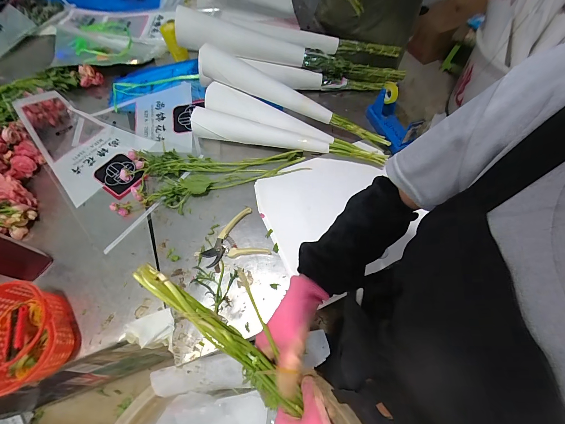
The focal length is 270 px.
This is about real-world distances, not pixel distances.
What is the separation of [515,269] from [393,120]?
2.327 ft

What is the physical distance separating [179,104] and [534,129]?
938mm

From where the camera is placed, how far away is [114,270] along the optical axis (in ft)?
2.149

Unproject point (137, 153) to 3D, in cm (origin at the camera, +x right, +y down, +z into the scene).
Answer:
(-43.6, -17.7, 79.9)

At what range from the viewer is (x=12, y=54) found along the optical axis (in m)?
1.132

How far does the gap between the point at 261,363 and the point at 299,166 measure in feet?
1.872

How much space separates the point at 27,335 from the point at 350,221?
71.9 centimetres

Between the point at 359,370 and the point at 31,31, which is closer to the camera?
the point at 359,370

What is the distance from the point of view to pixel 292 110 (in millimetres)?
812

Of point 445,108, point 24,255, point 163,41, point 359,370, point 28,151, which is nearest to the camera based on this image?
point 359,370

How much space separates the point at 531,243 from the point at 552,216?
0.85 inches

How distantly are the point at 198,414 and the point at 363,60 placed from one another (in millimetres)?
1387

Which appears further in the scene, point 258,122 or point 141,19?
point 141,19

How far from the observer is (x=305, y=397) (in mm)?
315

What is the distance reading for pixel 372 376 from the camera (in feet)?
1.407

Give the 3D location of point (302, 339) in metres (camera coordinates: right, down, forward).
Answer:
(0.023, 0.147, 0.308)

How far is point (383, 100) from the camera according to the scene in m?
0.785

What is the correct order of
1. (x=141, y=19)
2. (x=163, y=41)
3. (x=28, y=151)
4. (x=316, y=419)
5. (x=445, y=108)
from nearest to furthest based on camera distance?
(x=316, y=419)
(x=28, y=151)
(x=163, y=41)
(x=141, y=19)
(x=445, y=108)

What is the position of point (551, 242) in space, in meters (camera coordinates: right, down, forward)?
(0.177, 0.020, 0.176)

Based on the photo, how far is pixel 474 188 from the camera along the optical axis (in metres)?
0.237

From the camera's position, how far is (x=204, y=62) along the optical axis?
0.800 metres

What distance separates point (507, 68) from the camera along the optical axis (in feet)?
5.631

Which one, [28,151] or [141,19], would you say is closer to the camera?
[28,151]
